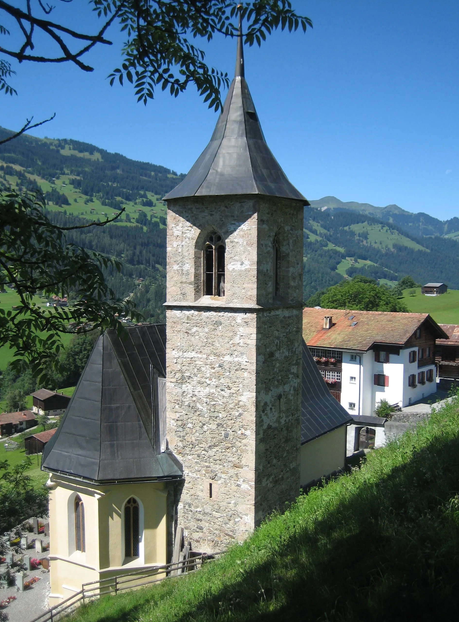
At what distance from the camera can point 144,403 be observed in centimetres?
1461

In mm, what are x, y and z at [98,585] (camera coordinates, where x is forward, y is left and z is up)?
(13712, 3586, -7498)

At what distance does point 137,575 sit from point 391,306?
5587 cm

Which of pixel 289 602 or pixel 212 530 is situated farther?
pixel 212 530

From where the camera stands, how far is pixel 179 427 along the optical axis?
44.7ft

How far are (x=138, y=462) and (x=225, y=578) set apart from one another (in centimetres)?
607

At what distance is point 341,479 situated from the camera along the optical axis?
1050 cm

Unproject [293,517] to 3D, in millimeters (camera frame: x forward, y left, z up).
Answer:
(9647, -1222, -3975)

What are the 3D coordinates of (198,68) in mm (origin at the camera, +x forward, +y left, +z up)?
(5755, 353, 2780)

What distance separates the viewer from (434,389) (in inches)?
1628

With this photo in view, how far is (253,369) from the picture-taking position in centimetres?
1262

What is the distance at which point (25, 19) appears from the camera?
4.46 metres

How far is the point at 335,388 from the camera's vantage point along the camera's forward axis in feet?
124

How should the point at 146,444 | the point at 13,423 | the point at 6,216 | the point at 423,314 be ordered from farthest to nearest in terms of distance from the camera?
the point at 13,423 → the point at 423,314 → the point at 146,444 → the point at 6,216

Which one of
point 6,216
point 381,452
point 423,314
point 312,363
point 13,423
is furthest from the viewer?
point 13,423

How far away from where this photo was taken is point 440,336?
40.3m

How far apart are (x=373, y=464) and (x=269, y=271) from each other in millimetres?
5378

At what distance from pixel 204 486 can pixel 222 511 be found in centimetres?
79

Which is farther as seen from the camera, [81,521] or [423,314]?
[423,314]

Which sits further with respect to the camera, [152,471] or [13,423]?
[13,423]

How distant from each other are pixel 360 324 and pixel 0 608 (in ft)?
97.9

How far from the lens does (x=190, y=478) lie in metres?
13.5

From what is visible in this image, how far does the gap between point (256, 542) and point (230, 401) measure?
408 cm
